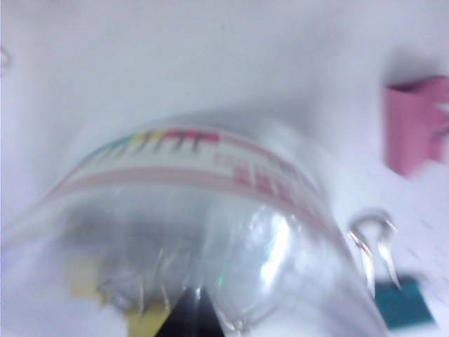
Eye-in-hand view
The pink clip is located 79 millimeters from the end effector's fingertips.
